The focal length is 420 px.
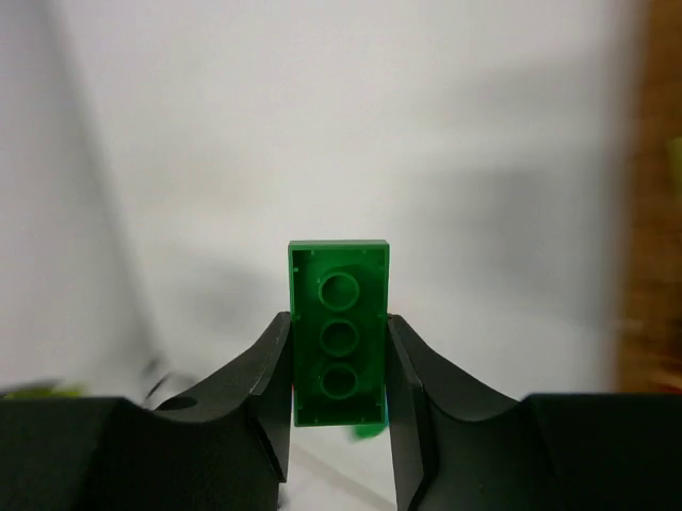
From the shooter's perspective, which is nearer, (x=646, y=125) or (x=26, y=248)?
(x=646, y=125)

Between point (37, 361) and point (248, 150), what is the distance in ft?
2.043

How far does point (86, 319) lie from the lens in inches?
31.14

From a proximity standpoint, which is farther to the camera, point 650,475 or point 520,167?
point 520,167

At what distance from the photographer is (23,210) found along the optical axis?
70.3 centimetres

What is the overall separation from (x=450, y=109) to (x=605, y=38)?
0.091m

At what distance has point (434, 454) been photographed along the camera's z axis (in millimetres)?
71

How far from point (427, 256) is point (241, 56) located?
0.261 metres

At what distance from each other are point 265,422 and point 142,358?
0.909 meters

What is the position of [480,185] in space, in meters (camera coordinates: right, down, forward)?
(0.086, -0.049, 0.273)

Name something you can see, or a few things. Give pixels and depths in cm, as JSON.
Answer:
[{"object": "dark green brick", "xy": [340, 331], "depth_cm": 13.9}]

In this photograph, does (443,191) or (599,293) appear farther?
(443,191)

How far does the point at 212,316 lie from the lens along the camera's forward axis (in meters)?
0.616

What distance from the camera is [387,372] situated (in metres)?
0.139

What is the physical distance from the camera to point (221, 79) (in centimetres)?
42.8

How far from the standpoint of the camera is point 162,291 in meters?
0.726

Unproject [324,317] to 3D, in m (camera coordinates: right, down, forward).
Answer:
(-0.008, 0.019, 0.139)

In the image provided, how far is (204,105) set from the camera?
46.4 cm
